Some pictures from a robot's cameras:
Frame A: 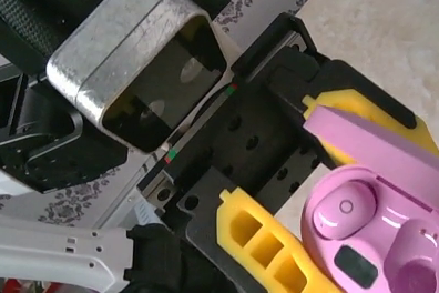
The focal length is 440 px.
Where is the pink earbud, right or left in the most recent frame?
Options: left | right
right
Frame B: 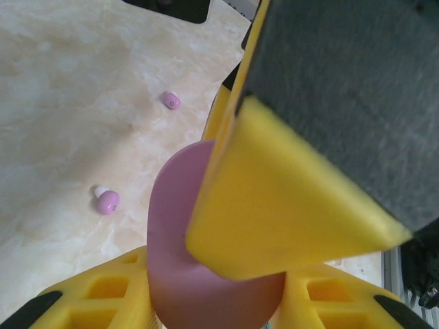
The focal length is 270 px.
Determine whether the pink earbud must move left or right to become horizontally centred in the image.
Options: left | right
right
